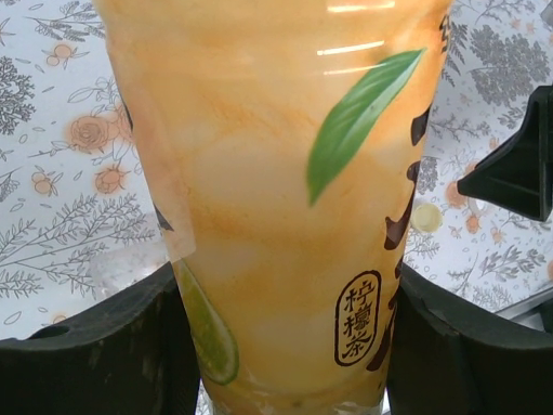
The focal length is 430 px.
When the spot at pixel <179, 233> and the spot at pixel <518, 219> are compared by camera distance, the farther is the spot at pixel <518, 219>.
Measured from the camera, the farther of the yellow-orange bottle at <270, 155> and the spot at pixel <81, 127> is the spot at pixel <81, 127>.
The camera sees the spot at pixel <20, 98> at a depth of 12.3 inches.
The range from the camera to the spot at pixel <484, 181> is 13.7 inches.
Looking through the camera, the spot at pixel <477, 407> is about 2.6 inches away.
